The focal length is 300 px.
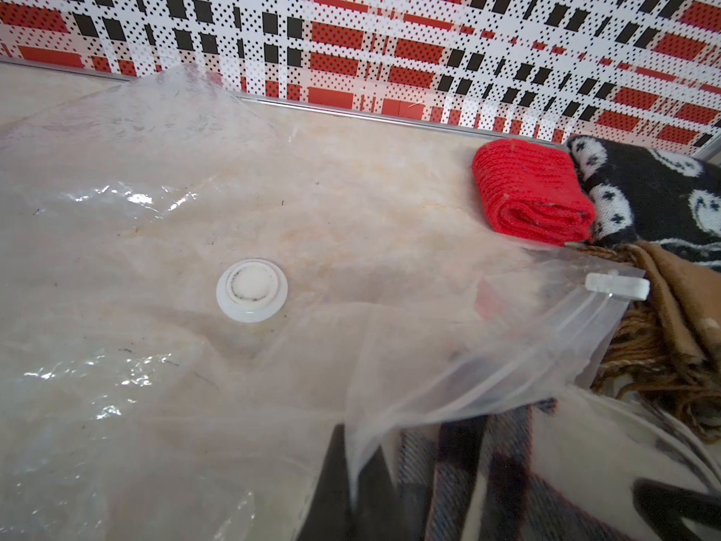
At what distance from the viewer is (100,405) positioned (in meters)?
0.182

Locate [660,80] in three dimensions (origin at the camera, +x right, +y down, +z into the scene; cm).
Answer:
(45.5, -27.1, 47.5)

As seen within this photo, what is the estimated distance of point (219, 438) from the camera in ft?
0.618

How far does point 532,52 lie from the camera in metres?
0.436

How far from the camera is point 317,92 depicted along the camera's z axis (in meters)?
0.449

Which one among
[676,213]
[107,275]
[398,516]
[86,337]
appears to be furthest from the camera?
[676,213]

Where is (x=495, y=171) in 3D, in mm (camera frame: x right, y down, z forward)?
(149, -103, 342)

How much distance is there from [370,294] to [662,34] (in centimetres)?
54.2

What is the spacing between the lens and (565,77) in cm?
46.6

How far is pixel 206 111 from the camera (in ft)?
1.188

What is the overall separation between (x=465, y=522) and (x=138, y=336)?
0.232 metres

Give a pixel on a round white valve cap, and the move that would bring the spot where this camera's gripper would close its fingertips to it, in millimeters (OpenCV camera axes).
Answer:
(251,290), offset (-86, -34, 150)

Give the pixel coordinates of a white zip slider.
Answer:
(617, 287)

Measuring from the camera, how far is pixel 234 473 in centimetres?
18.1

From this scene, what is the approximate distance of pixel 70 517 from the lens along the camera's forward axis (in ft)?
0.507

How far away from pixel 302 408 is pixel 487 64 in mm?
490

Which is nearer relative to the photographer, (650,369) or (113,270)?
(113,270)

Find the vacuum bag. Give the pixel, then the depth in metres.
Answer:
(125, 225), 0.253 metres

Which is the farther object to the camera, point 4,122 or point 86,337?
point 4,122

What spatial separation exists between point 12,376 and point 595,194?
0.536 m
